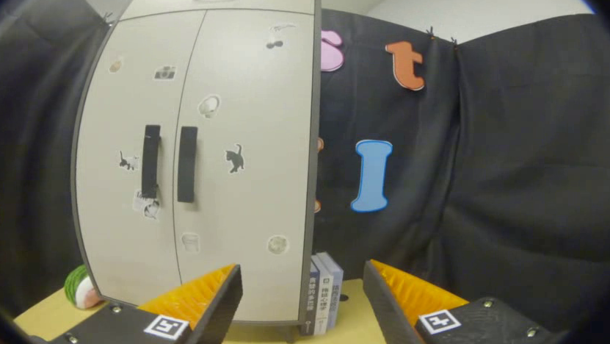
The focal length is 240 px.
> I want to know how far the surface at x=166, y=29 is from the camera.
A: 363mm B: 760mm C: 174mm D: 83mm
A
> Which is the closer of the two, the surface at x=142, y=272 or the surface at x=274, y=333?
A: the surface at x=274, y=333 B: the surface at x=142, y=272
B
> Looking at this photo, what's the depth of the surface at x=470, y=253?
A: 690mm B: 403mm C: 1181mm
A
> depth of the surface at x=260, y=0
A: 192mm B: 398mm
B
